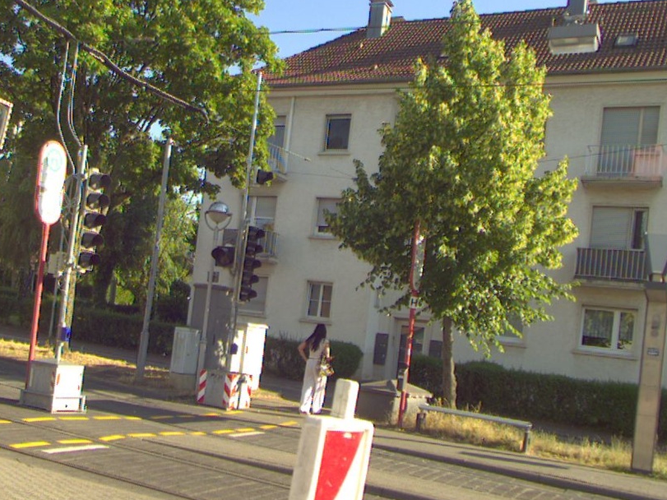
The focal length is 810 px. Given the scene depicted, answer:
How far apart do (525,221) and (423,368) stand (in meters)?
9.61

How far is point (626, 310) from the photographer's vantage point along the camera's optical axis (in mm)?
25395

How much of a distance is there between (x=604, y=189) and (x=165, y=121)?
1374 centimetres

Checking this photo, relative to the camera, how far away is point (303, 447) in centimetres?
1149

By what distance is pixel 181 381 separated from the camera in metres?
15.6

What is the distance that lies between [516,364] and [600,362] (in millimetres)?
2350

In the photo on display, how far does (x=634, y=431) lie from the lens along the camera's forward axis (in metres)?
20.8

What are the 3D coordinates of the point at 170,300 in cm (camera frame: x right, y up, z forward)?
(-908, -268, 4431)

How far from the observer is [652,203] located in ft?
83.4

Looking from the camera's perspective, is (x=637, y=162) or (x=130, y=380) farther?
(x=637, y=162)

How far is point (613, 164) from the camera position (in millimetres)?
25903

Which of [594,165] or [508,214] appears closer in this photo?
[508,214]

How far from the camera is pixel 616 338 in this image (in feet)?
83.4

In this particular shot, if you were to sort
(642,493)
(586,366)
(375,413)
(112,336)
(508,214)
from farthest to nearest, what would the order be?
(112,336), (586,366), (375,413), (508,214), (642,493)

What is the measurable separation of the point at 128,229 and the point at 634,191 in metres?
23.1

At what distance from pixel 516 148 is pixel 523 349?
13.3 meters

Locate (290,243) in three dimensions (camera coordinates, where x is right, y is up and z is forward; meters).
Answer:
(-1.61, 0.21, 29.53)

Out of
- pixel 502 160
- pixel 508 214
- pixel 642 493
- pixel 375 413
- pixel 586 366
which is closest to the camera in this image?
pixel 642 493

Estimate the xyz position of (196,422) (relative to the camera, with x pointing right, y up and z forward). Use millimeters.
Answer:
(-2135, -2590, 12418)

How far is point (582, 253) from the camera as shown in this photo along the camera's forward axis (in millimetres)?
25238

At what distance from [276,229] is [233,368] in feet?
42.4

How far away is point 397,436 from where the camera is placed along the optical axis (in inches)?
537
